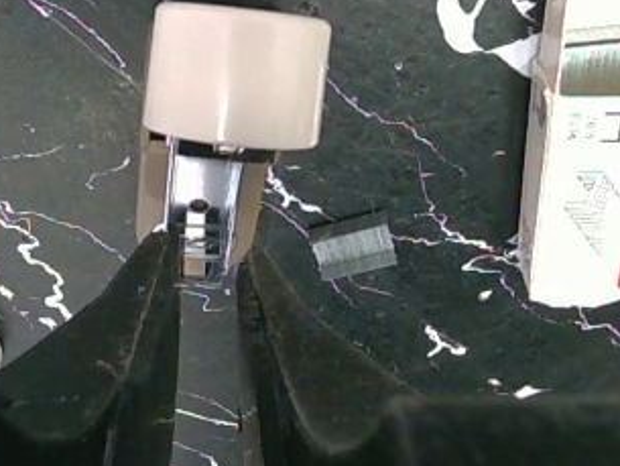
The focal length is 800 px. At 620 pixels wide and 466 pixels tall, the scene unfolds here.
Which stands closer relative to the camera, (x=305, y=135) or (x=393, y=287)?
(x=305, y=135)

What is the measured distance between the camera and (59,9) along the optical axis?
5.97 inches

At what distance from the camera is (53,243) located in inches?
7.49

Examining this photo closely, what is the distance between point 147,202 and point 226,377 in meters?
0.071

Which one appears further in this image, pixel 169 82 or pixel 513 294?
pixel 513 294

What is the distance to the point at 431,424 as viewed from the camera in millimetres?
35

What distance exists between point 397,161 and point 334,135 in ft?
0.054

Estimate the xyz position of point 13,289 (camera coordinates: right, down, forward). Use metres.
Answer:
(-0.076, 0.015, 0.199)

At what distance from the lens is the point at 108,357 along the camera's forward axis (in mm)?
87

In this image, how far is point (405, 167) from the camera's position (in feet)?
0.606

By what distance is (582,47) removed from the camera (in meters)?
0.158

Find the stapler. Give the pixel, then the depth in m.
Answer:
(232, 78), 0.087 m

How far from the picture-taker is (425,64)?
0.551 ft

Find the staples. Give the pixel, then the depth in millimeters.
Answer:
(618, 68), 160 millimeters

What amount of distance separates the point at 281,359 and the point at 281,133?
2.5 cm

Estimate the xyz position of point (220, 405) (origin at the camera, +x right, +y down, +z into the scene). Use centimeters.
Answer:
(-2.6, 4.9, 23.4)

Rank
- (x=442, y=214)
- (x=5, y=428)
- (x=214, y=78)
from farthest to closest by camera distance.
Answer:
(x=442, y=214) → (x=214, y=78) → (x=5, y=428)

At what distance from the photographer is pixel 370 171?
18.5 centimetres

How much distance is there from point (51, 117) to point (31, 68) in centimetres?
1.2
